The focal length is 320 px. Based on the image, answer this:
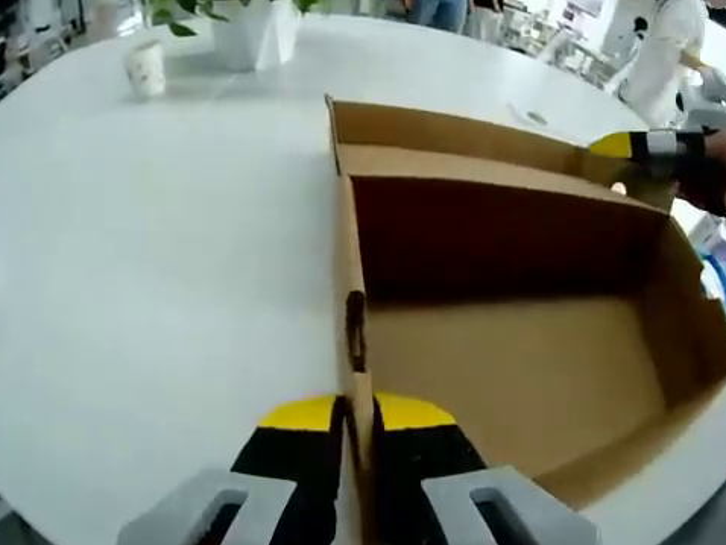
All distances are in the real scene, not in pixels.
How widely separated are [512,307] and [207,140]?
1.079 feet

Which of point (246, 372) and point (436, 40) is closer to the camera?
point (246, 372)

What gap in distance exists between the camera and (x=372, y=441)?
3.51 inches

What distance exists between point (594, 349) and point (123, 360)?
32.6cm

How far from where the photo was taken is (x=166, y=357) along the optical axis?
0.167m

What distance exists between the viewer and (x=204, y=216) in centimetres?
23.5

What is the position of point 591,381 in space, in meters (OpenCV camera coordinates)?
(0.159, 0.079, 0.174)

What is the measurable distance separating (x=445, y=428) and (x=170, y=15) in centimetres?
61.6

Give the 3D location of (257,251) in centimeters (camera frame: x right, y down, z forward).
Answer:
(-7.6, -1.5, 22.2)

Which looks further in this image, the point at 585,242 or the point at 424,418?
the point at 585,242

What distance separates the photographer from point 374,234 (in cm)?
16.8

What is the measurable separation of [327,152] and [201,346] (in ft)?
0.701

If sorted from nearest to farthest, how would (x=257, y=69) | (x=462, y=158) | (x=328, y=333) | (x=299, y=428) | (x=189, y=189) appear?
(x=299, y=428) → (x=328, y=333) → (x=189, y=189) → (x=462, y=158) → (x=257, y=69)

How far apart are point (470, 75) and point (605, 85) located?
2.808 m

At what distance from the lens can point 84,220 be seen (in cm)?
21.5

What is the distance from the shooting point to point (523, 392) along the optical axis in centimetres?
16.8

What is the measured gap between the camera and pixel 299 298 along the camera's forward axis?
205 mm

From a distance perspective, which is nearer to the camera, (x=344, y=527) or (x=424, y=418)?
(x=424, y=418)

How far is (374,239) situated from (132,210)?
0.222 meters

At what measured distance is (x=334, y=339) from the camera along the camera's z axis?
192 millimetres

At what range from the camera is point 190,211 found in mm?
235

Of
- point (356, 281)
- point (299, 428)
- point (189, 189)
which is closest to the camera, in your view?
point (299, 428)

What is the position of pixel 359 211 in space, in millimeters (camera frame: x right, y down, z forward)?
(-2, -30, 155)
